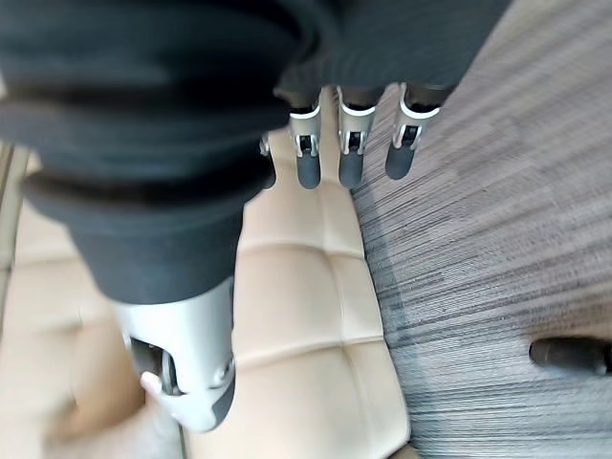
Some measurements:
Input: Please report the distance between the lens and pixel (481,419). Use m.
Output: 0.592 m or so.
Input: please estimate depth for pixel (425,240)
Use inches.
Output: Maybe 27.2 in.
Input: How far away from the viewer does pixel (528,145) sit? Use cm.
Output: 57.2 cm.
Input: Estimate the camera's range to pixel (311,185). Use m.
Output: It's roughly 0.178 m from the lens.
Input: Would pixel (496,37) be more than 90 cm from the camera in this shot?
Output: no
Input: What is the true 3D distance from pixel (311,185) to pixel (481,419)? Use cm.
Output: Roughly 66.6 cm in a straight line.
